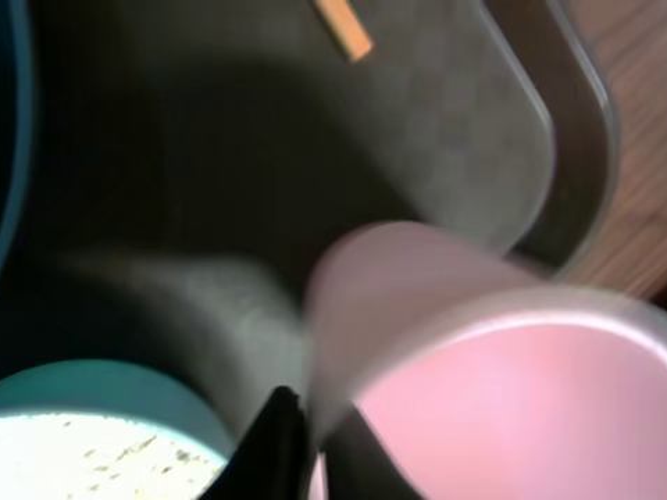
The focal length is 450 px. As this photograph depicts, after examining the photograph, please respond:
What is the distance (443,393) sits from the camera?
0.132 meters

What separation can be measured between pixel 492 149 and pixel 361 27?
2.36 inches

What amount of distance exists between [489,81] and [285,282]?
0.094 metres

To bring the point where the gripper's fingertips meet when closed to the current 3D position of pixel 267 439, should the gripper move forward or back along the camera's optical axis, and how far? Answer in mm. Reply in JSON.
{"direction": "back", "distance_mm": 27}

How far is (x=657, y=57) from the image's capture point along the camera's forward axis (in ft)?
0.544

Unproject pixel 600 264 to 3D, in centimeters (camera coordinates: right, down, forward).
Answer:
(10.5, 0.6, 18.4)

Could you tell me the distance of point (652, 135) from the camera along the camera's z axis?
174 millimetres

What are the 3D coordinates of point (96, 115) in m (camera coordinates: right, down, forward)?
(-0.066, -0.038, 0.122)

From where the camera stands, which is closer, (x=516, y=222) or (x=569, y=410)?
(x=569, y=410)

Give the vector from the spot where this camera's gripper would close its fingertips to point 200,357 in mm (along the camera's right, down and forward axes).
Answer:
(-37, 2, 53)

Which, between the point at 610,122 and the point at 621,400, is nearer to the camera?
the point at 621,400

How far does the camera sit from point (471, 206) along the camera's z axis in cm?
16.0

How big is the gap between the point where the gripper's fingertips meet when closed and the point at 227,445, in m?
0.060

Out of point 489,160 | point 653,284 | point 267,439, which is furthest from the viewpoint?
point 653,284

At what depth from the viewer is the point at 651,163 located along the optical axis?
0.582ft

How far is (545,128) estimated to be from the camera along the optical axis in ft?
0.525

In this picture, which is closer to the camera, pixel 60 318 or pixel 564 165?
pixel 60 318

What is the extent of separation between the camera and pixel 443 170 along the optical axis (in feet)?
0.504

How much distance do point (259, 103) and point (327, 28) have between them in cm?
2.9

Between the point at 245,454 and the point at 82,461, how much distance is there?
10.5cm

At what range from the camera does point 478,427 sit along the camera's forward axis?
0.131 metres

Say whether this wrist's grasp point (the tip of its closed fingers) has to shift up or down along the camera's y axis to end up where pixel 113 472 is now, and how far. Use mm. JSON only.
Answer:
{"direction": "down", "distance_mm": 38}

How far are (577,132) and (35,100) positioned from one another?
6.77 inches

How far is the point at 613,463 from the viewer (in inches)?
4.82

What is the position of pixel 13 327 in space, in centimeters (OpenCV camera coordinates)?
(-9.7, 2.3, 13.0)

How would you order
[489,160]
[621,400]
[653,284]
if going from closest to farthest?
1. [621,400]
2. [489,160]
3. [653,284]

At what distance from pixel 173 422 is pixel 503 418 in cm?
9.3
